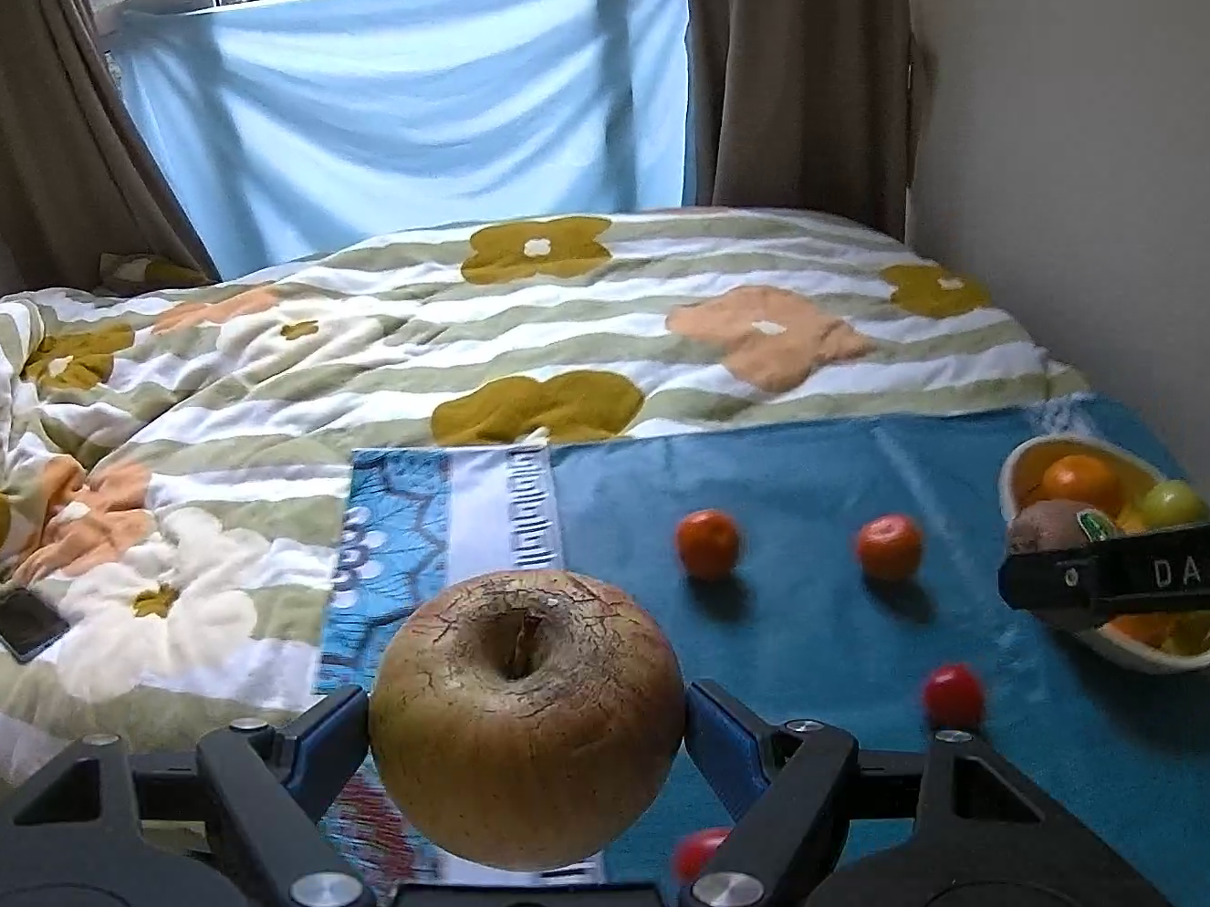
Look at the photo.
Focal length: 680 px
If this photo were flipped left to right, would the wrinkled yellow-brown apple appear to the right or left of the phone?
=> left
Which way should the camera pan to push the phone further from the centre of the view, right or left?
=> right
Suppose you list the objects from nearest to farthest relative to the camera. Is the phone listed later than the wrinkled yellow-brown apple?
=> yes
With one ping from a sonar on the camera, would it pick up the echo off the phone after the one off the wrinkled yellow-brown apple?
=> yes
